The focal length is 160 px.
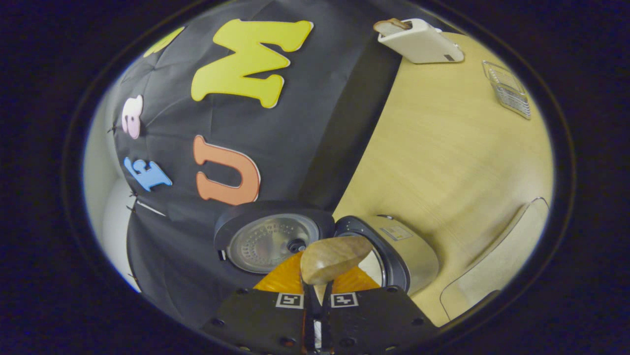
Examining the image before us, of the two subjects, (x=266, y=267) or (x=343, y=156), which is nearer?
(x=266, y=267)

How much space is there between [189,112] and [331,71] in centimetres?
46.3

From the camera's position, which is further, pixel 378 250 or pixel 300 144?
pixel 300 144

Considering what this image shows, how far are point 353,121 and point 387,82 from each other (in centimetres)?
22.2

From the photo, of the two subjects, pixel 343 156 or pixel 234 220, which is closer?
pixel 234 220

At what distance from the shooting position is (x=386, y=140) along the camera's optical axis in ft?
1.49

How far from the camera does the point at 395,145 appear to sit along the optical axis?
0.42m

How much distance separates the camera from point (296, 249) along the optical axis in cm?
33.3

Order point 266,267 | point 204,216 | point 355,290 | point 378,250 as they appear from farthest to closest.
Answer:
point 204,216 > point 266,267 > point 378,250 > point 355,290

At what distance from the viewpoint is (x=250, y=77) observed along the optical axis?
323 mm

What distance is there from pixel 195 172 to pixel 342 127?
0.56 meters

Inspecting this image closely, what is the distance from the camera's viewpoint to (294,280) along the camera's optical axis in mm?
91

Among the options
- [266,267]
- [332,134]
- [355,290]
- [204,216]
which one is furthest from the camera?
[204,216]

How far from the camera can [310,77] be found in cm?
35.7

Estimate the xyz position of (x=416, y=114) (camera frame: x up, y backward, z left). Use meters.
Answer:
(0.248, -0.342, -0.291)

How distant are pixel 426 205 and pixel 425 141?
183 mm

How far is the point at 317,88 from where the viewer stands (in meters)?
0.38

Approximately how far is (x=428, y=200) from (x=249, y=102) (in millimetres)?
557

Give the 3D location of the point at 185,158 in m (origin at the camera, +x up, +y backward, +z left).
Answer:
(0.140, -0.445, 0.466)

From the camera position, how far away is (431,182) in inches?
12.07

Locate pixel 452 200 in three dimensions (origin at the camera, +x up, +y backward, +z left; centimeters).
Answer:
(-2.0, -25.0, -29.3)

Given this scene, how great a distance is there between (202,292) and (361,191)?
98.4 centimetres

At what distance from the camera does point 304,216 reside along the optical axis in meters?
0.30
